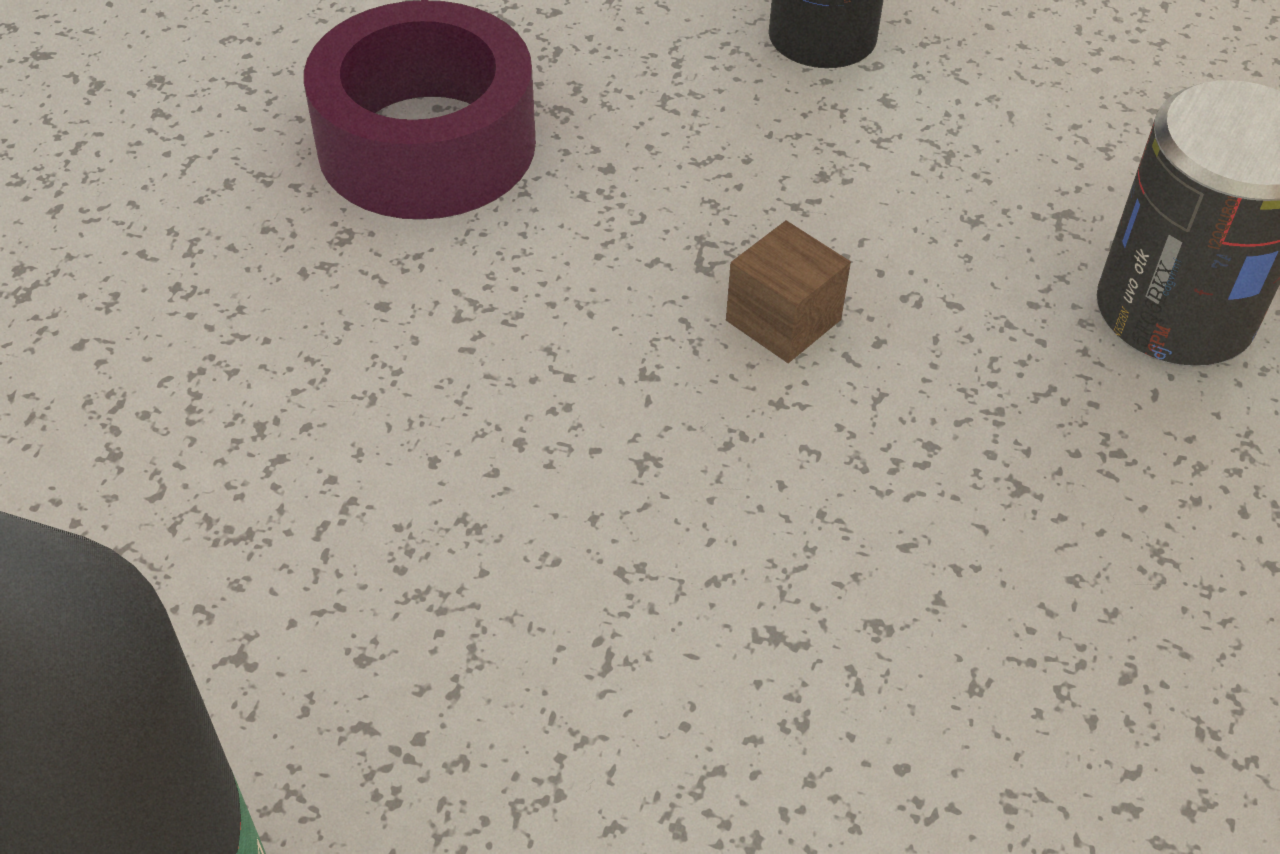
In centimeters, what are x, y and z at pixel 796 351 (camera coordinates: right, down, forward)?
(7.1, -3.4, 71.2)

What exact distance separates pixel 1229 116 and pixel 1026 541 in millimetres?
197

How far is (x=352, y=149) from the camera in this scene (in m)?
0.744

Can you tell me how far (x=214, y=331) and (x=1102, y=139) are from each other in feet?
1.500

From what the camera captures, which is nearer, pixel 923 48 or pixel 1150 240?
pixel 1150 240

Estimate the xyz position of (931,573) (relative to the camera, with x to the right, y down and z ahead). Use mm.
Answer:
(119, 60, 642)

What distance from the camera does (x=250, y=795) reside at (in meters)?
0.576

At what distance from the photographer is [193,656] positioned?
61.3cm

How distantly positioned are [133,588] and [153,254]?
0.438 m

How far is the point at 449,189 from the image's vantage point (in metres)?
0.757

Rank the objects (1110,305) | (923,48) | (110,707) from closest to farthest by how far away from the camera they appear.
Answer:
1. (110,707)
2. (1110,305)
3. (923,48)

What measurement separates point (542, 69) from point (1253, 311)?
1.260 feet

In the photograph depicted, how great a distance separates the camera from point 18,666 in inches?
12.07

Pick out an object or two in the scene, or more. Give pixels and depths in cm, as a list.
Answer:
- cube (787,290): 68.9 cm

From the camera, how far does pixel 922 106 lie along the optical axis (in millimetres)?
828

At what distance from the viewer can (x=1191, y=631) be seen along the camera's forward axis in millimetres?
626

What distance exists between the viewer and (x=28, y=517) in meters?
0.653

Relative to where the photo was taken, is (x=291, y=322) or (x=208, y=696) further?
(x=291, y=322)
